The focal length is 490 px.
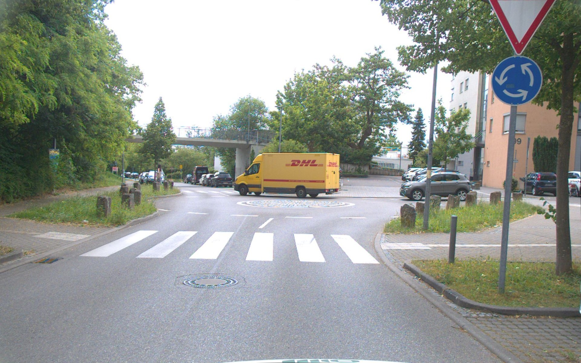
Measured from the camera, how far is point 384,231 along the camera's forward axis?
13.2 m

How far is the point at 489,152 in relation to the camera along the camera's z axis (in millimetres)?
48219

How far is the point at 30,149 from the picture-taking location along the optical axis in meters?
19.6

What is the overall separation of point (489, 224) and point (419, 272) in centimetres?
835

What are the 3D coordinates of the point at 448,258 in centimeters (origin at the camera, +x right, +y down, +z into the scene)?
(268, 133, 854)

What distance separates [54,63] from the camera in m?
13.6

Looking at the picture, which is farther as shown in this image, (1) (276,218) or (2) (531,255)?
(1) (276,218)

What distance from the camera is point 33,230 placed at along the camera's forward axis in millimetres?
11084

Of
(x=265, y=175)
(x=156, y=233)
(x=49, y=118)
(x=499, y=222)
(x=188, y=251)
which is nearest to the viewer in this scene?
(x=188, y=251)

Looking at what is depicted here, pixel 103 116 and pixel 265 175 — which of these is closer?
pixel 103 116

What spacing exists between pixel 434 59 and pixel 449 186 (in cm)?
2112

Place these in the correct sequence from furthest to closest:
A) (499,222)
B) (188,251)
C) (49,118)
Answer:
(49,118), (499,222), (188,251)

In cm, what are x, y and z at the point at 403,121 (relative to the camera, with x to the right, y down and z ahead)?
(1460, -739, 6584)

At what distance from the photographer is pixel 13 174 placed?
16.9 metres

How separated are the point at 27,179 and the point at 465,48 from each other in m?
16.5

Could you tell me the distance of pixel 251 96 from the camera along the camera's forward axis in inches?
2797

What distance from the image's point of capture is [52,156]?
2249cm

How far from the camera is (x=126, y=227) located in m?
13.2

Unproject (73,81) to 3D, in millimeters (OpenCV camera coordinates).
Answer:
(-6946, -2900, 15265)

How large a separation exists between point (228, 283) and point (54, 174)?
17382mm

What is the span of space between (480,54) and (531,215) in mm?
11658

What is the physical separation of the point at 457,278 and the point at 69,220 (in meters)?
10.2

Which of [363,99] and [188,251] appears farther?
[363,99]
